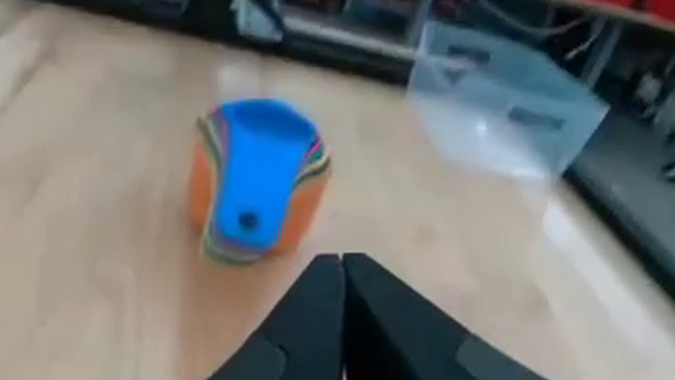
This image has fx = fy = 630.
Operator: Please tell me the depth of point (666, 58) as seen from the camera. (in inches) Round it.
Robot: 142
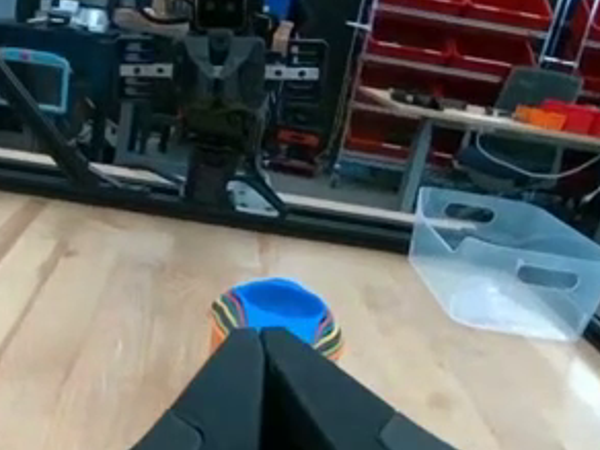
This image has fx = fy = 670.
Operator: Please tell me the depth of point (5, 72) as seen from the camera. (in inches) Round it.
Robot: 26
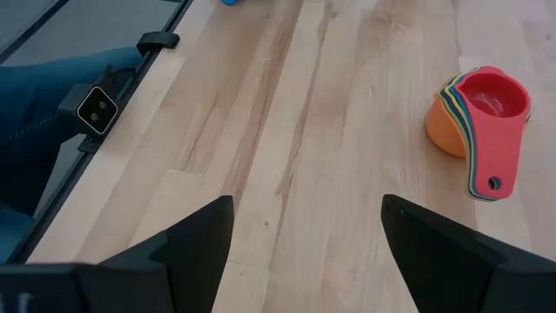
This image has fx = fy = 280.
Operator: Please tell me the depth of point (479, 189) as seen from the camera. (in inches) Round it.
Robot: 9
